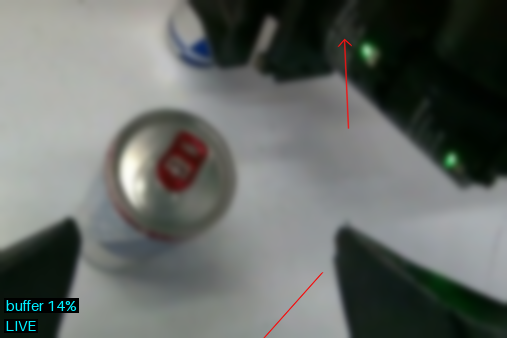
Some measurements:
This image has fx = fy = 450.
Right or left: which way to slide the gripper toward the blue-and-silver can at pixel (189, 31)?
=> left
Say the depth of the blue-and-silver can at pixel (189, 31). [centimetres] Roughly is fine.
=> around 32 cm
